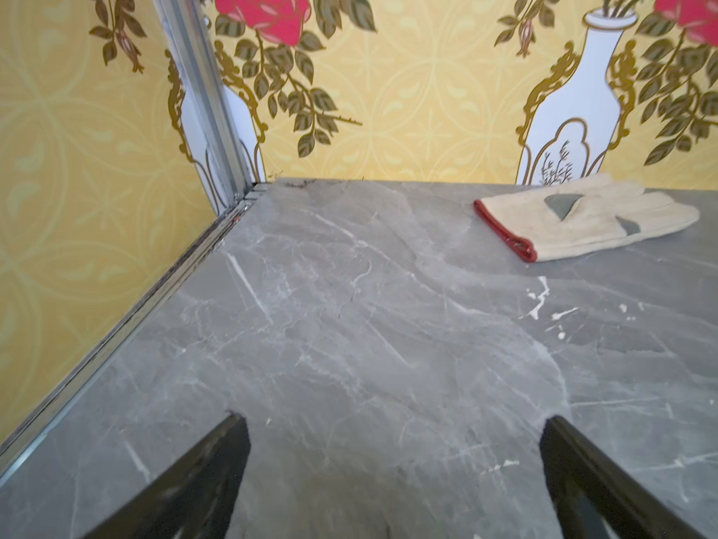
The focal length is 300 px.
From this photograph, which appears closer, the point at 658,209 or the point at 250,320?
the point at 250,320

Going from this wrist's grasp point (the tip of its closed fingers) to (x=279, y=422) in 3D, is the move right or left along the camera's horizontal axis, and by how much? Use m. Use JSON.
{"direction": "left", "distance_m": 0.062}

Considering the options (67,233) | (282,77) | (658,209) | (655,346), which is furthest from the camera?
(282,77)

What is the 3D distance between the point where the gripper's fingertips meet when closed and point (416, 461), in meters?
0.111

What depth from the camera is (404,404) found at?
0.211 m

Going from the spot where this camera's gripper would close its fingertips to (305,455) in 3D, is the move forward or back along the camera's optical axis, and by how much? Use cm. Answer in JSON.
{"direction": "forward", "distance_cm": 9.9}

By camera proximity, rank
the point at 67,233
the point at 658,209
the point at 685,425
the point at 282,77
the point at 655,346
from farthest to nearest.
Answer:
1. the point at 282,77
2. the point at 658,209
3. the point at 67,233
4. the point at 655,346
5. the point at 685,425

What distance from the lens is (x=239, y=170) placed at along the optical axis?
0.524 meters

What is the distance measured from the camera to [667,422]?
0.594ft

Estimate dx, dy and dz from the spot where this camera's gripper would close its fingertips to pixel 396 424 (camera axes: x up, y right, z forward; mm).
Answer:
(-49, 16, 106)

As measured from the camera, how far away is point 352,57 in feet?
1.355

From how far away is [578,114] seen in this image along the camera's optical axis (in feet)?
1.325

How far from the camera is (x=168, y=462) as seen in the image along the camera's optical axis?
0.202 meters

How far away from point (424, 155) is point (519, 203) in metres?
0.168

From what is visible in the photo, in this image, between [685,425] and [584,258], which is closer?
[685,425]

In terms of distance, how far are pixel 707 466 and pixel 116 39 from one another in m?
0.599

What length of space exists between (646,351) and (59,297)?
19.98 inches

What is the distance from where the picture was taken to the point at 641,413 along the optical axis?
18.7 cm

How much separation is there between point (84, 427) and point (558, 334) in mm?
355

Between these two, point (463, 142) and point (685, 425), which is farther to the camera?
point (463, 142)

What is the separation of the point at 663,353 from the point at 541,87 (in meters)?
0.351

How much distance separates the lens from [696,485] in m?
0.156

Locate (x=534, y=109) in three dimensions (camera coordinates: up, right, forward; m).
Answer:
(0.219, 0.257, 0.410)

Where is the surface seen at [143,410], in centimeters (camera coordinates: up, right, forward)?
(-9.2, -14.9, 23.0)

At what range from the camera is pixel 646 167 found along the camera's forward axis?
427 millimetres

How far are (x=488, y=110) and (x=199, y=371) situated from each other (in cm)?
46.2

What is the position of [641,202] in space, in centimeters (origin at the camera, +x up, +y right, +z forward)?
(8.2, 37.2, 35.8)
